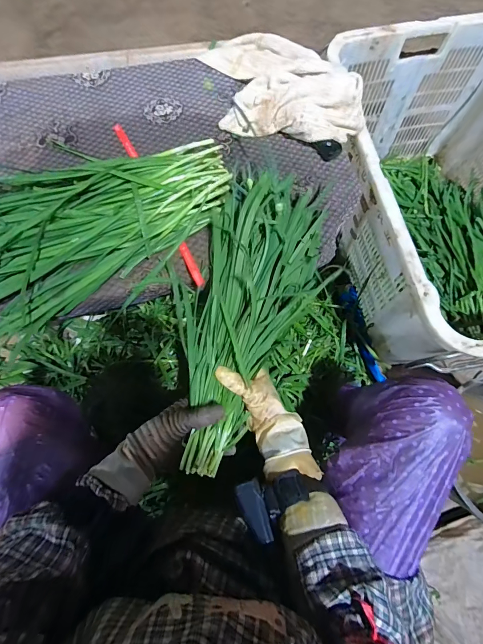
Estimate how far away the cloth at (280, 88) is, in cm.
58.8
